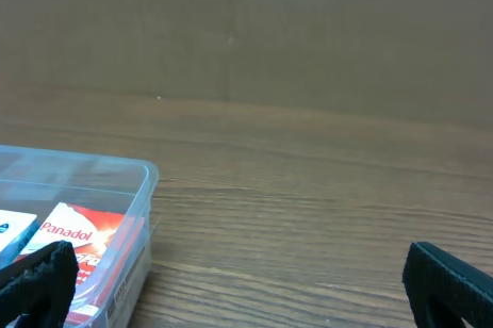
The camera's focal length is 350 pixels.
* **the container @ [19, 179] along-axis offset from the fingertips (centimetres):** 18.3
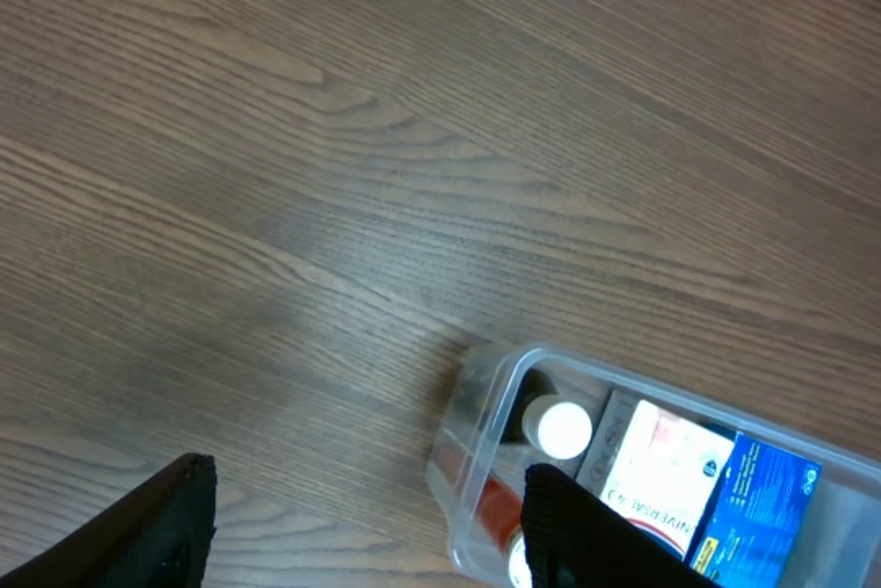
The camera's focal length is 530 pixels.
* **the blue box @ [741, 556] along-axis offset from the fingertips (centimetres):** 18.8
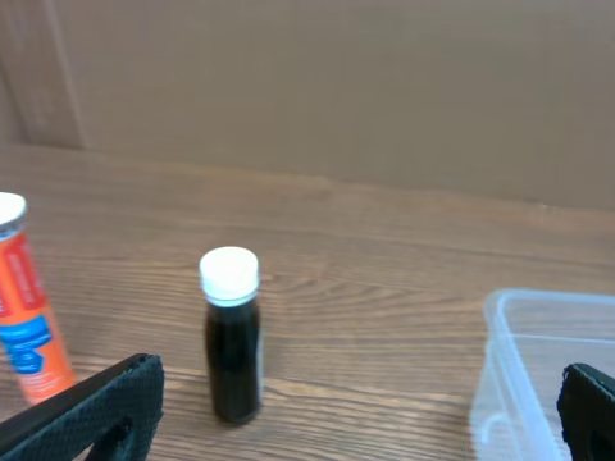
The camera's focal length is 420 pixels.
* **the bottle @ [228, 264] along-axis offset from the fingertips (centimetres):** 12.5
